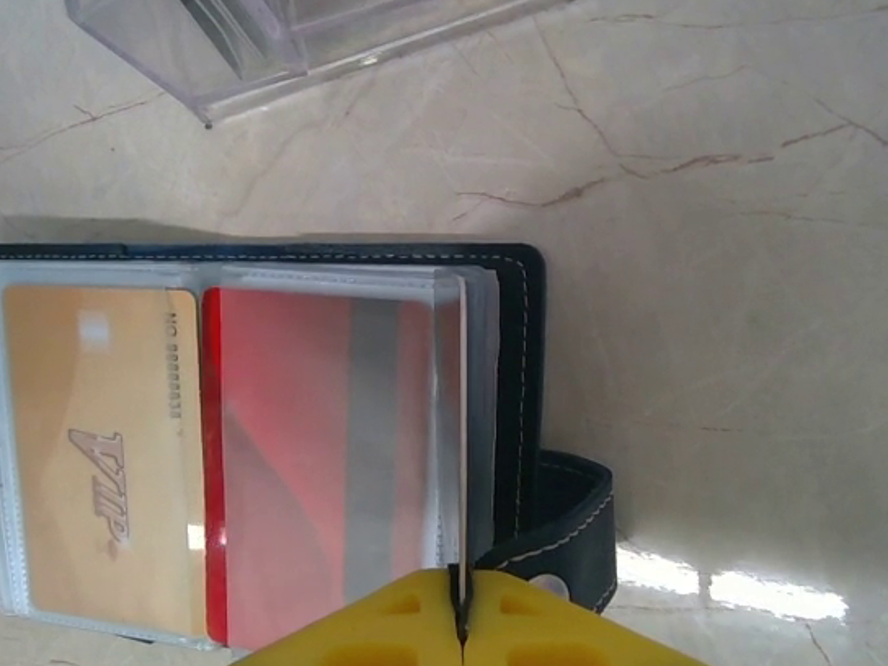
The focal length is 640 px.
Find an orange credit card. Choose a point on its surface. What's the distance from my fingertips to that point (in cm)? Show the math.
Where the fingertips would meet: at (462, 608), depth ≈ 9.3 cm
Orange credit card: at (103, 356), depth ≈ 14.9 cm
Ahead = object depth − fingertip depth = 14.9 − 9.3 = 5.6 cm
Right of the fingertips ≈ -8.3 cm
Down from the fingertips ≈ -3.7 cm
Straight-line distance = √(ahead² + right² + down²) = √(5.6² + (-8.3)² + (-3.7)²) = 10.7 cm
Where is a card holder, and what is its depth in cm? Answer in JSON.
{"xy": [552, 498], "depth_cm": 12.5}
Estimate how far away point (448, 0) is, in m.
0.125
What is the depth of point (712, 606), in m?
0.122
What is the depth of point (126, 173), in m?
0.162
